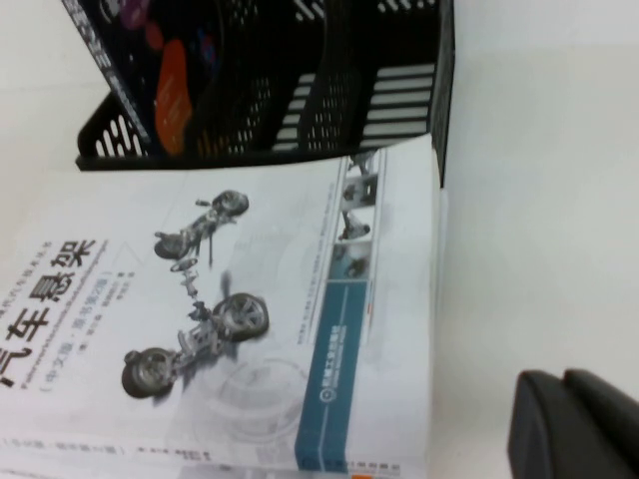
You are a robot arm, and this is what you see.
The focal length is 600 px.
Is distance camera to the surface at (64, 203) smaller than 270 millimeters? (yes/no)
no
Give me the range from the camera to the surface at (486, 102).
536 millimeters
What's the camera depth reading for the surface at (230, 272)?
328 millimeters
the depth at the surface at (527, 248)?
422 millimeters
